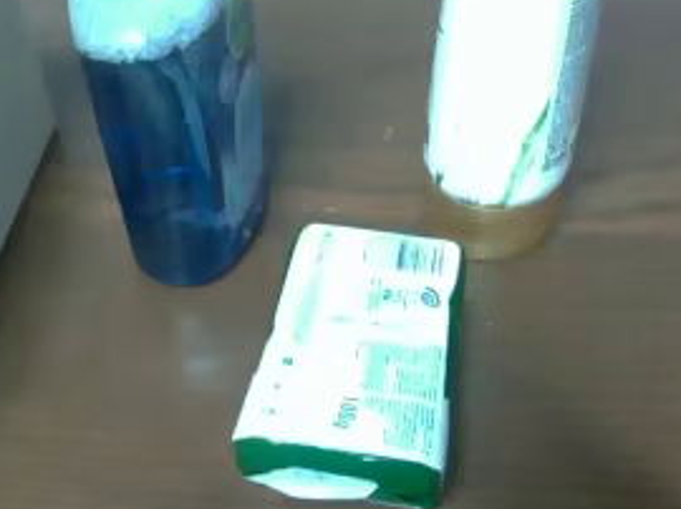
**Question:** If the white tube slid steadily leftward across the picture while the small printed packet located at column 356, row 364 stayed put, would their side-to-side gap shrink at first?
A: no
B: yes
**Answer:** B

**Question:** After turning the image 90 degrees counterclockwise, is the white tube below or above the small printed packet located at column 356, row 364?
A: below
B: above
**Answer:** B

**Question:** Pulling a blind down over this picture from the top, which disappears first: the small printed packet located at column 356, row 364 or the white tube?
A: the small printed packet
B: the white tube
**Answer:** B

